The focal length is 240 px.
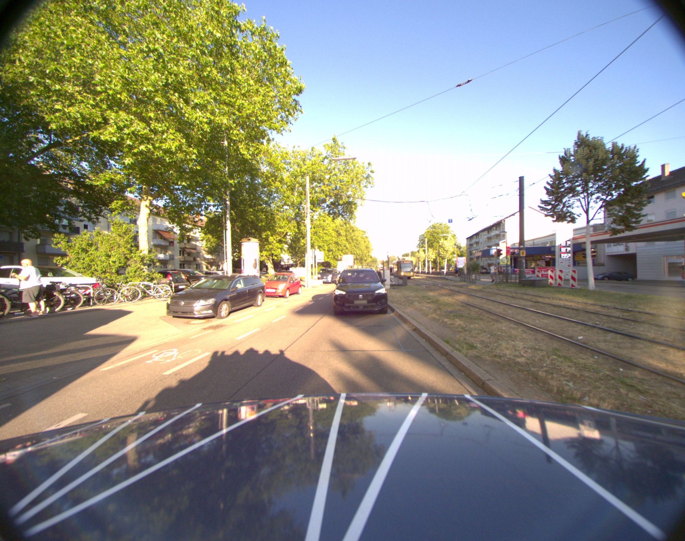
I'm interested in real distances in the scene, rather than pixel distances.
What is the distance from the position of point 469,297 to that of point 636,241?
32.2 meters

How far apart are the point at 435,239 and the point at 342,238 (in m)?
34.2

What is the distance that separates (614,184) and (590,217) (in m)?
2.00

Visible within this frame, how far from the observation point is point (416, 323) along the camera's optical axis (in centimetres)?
700

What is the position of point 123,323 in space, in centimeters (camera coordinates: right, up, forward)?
(-682, -156, 743)

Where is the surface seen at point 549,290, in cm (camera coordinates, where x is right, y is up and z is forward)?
(1227, -104, 1435)

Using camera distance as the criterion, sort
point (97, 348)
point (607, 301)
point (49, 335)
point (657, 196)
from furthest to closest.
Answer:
point (657, 196)
point (607, 301)
point (49, 335)
point (97, 348)

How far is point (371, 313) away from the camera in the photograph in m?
8.19

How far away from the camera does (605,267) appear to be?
39.5 meters

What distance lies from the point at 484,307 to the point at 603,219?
27.0 ft

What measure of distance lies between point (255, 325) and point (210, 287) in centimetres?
254

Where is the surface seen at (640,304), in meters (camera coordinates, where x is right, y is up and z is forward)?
(11.08, -1.17, 8.97)

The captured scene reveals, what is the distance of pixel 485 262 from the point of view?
79.5 meters

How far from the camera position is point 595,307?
915cm

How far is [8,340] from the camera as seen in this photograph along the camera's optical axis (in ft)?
18.4

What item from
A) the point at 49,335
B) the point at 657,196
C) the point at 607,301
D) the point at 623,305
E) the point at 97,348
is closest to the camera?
the point at 97,348

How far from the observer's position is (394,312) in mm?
8615

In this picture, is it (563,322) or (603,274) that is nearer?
(563,322)

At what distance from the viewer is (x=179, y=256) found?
50.5 meters

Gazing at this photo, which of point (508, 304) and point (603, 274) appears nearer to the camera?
point (508, 304)

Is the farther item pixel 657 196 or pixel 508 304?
pixel 657 196

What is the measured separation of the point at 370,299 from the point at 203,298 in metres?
5.43

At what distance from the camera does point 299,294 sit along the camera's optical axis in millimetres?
16432
